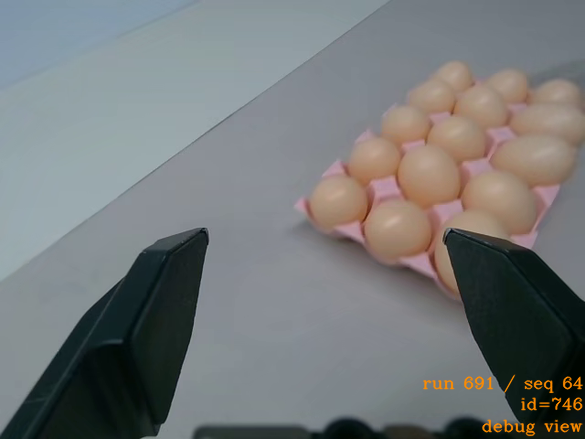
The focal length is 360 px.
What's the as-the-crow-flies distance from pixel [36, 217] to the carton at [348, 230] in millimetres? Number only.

264

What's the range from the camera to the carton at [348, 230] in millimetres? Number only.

213

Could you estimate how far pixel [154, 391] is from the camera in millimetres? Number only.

67

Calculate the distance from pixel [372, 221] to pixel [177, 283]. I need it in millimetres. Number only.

144

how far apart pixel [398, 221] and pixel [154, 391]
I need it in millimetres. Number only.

160

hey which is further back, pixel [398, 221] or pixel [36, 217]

pixel [36, 217]

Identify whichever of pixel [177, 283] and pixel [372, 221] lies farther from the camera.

pixel [372, 221]

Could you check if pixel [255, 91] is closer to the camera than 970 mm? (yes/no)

Yes.

